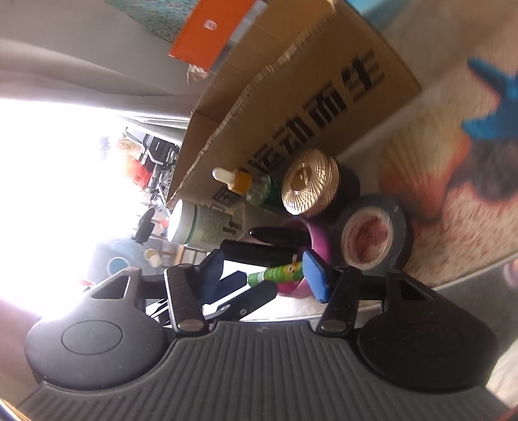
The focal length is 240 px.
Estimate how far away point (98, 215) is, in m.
2.001
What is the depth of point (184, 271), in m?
0.091
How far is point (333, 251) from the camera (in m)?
0.192
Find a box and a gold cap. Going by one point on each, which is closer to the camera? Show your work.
Box: pixel (311, 76), depth ≈ 16.5 cm
Gold cap: pixel (311, 180), depth ≈ 19.9 cm
Compare the depths: 16.5 < 19.9
Closer: box
